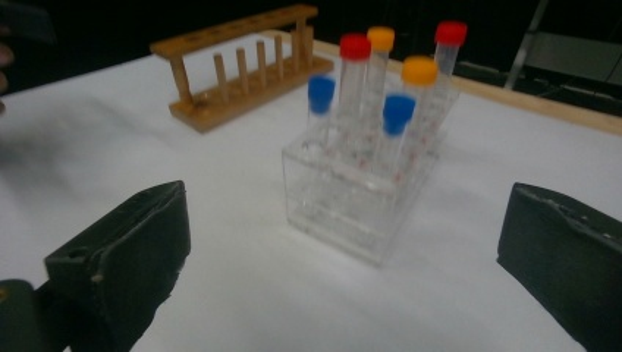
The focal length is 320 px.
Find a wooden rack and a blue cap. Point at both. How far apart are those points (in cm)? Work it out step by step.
Wooden rack: at (206, 107), depth ≈ 37.6 cm
Blue cap: at (320, 82), depth ≈ 18.5 cm
Offset across the image ≈ 13.2 cm
Depth offset = 37.6 − 18.5 = 19.1 cm
Distance = √(offset across the image² + depth offset²) = √(13.2² + 19.1²) = 23.2 cm
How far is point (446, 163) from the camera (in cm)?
31.5
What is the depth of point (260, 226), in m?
0.255
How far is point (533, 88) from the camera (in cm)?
176.5
